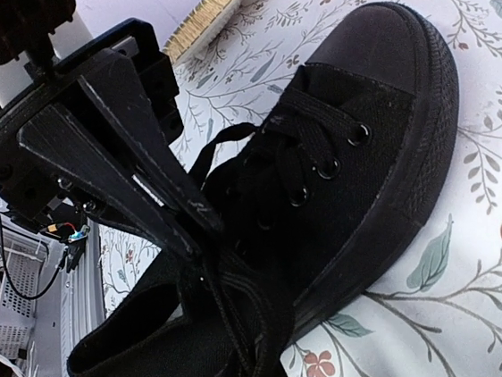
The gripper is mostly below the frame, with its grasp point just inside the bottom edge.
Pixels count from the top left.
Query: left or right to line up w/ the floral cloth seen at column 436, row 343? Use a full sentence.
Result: The lateral correction needed for the floral cloth seen at column 436, row 343 is to the right.
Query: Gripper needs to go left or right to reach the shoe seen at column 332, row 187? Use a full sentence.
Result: With the gripper as reference, the shoe seen at column 332, row 187 sits to the right.
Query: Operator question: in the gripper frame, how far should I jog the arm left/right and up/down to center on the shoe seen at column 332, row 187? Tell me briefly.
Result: You'd move 28 millimetres right and 47 millimetres up.
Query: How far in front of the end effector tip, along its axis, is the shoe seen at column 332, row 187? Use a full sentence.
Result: Along the tool axis, the shoe seen at column 332, row 187 sits beyond the tool tip by 35 millimetres.
